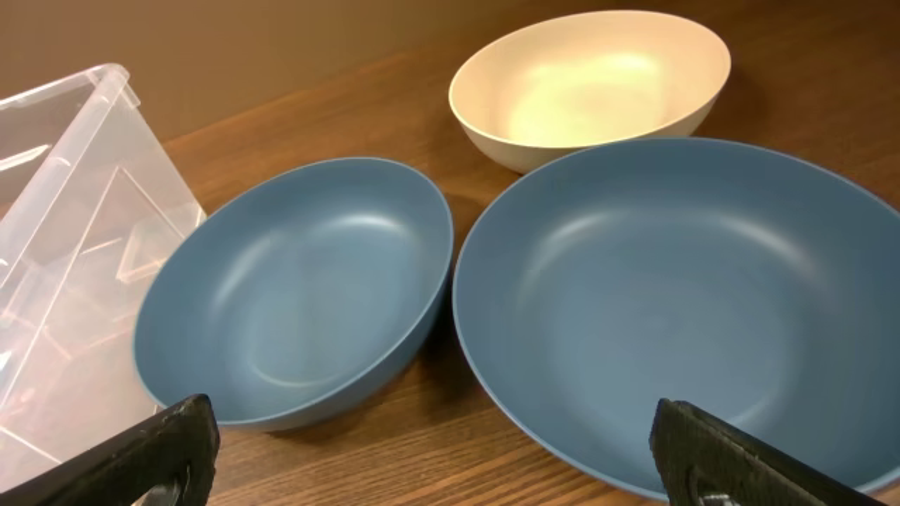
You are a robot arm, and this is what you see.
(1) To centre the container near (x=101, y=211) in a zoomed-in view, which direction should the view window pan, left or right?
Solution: Left.
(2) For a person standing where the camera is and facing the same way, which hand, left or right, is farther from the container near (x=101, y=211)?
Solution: Right.
